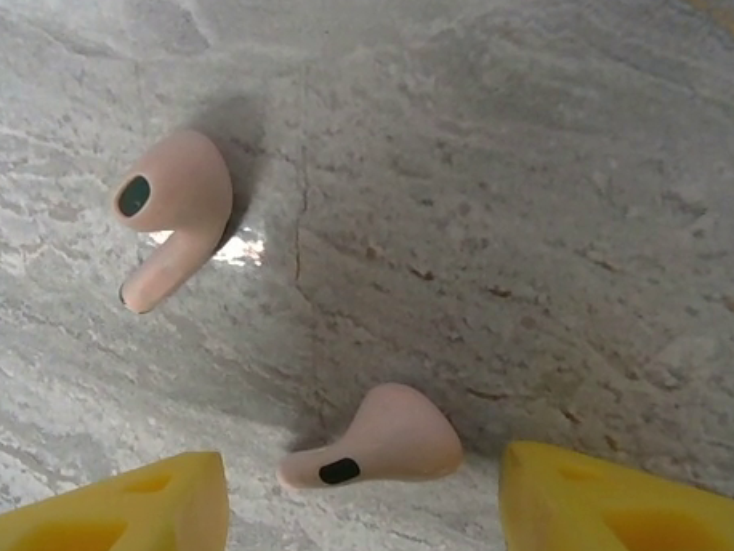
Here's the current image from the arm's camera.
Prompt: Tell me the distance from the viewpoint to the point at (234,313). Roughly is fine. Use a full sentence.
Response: In this image, the depth of the point at (234,313) is roughly 0.10 metres.

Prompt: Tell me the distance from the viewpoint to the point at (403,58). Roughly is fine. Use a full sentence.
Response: In this image, the depth of the point at (403,58) is roughly 0.08 metres.

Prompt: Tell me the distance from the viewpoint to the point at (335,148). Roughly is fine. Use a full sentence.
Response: In this image, the depth of the point at (335,148) is roughly 0.08 metres.

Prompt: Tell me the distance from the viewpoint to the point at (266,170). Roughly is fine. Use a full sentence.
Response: In this image, the depth of the point at (266,170) is roughly 0.09 metres.

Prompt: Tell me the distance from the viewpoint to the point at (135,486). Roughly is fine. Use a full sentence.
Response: In this image, the depth of the point at (135,486) is roughly 0.08 metres.

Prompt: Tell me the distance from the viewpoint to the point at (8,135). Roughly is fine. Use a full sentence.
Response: In this image, the depth of the point at (8,135) is roughly 0.10 metres.

